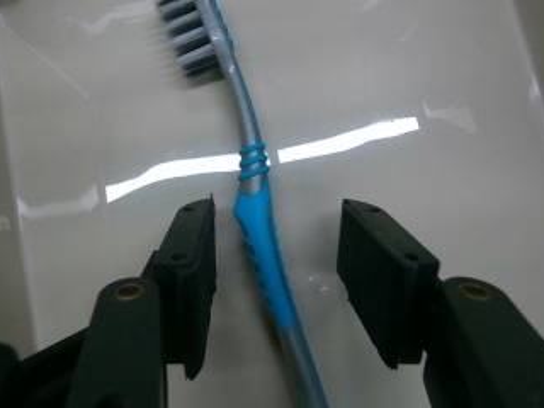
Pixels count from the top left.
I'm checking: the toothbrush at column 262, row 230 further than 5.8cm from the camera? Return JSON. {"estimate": true}
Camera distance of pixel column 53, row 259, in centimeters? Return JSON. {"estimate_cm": 11.4}
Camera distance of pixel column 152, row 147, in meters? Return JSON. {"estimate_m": 0.118}
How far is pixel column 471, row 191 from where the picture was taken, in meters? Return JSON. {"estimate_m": 0.123}
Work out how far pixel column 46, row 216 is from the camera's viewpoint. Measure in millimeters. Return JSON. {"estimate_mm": 115}
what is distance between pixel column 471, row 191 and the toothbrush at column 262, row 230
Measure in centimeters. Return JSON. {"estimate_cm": 7.2}
